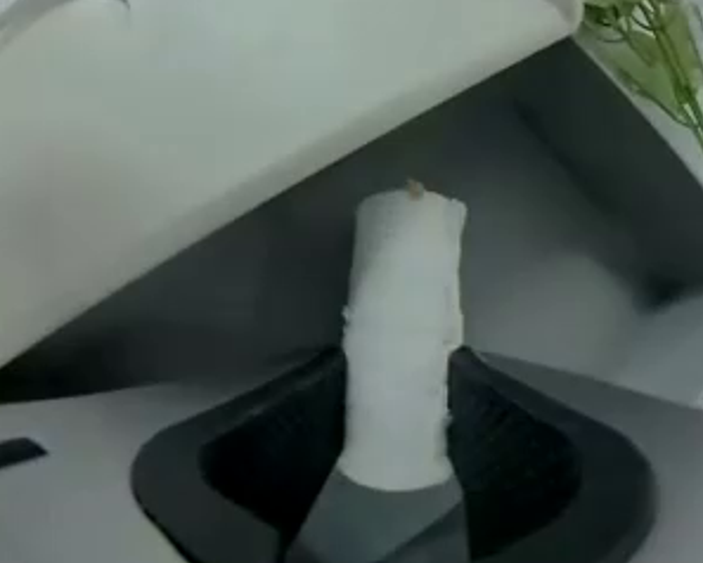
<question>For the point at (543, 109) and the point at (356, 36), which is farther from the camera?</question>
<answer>The point at (543, 109)</answer>
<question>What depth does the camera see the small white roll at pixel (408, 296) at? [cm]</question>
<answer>10.6 centimeters</answer>
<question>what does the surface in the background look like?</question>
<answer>plain, pale grey or white</answer>
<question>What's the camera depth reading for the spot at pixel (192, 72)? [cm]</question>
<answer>8.9 centimeters</answer>
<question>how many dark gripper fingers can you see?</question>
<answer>there are two dark gripper fingers.</answer>
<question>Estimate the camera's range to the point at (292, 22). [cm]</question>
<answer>8.8 centimeters</answer>
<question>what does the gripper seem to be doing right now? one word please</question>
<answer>grasping</answer>
